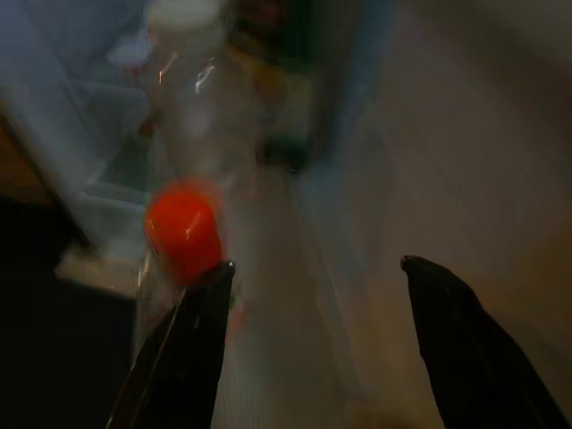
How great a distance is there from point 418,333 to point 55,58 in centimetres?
71.5

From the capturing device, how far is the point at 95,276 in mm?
878

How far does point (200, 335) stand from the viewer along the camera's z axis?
7.9 cm

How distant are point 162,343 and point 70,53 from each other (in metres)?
0.700

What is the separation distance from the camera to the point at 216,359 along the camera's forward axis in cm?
8.8

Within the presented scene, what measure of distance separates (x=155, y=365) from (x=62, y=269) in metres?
0.978

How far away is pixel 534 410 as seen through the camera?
6.5cm

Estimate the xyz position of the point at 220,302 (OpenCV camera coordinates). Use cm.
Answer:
(-1.6, 2.4, 9.4)

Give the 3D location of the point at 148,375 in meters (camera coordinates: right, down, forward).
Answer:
(-0.025, 0.031, 0.067)

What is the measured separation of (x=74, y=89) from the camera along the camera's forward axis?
63.1 cm

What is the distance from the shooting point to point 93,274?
0.880m

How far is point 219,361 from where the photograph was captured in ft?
0.294

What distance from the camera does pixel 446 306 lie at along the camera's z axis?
0.085m

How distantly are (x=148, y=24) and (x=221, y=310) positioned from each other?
0.169 metres

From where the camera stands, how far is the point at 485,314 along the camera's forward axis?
8.0 centimetres

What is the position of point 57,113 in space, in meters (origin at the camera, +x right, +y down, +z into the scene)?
(-0.401, -0.168, 0.643)
